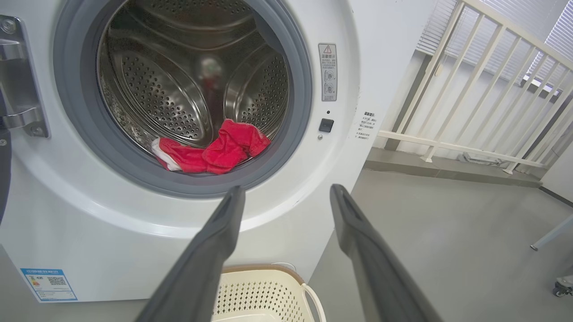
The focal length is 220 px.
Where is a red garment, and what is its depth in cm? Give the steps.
Pixel: (241, 142)
Opposite edges: (161, 164), (264, 135)
Size in pixels = sqrt((264 - 161)^2 + (164 - 135)^2) = 107 px
True size ≈ 18.6 cm
Depth = focal length * true size / size in pixels = 220 * 18.6 / 107 = 38.2 cm
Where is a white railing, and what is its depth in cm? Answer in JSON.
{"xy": [500, 149], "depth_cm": 152.4}
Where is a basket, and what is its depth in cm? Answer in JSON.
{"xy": [263, 291], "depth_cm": 48.2}
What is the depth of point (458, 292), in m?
0.67
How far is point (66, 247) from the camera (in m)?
0.34
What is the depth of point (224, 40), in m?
0.49
